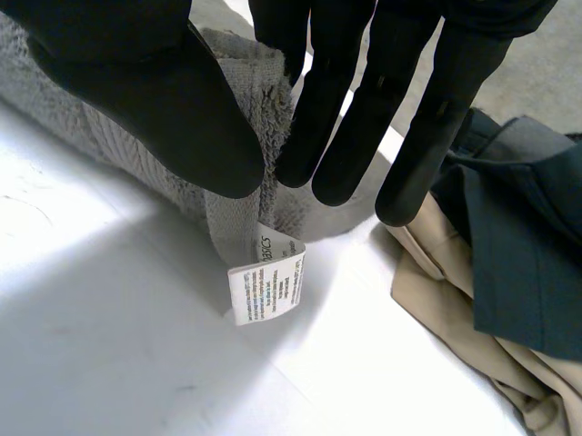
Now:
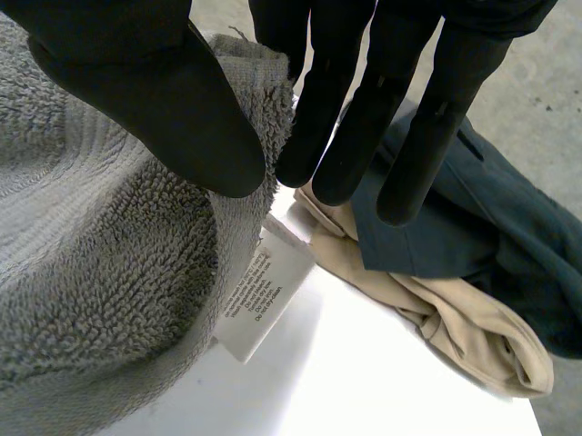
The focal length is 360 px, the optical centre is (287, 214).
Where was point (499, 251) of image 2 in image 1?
out of view
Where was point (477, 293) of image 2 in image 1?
out of view
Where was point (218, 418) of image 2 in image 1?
out of view
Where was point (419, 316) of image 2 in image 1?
[521, 396]
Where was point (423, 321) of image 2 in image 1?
[527, 404]
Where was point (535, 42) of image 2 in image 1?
out of view
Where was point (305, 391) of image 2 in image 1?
out of view
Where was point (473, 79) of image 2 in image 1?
on the gripper
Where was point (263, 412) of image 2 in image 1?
out of view
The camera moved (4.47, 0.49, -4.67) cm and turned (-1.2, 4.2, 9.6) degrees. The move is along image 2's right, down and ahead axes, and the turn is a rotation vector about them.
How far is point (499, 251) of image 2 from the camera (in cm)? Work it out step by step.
Same point in image 1: out of view, so can't triangulate
Depth ≈ 23.6 cm
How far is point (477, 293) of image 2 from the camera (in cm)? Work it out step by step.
Same point in image 1: out of view, so can't triangulate
Depth ≈ 25.6 cm
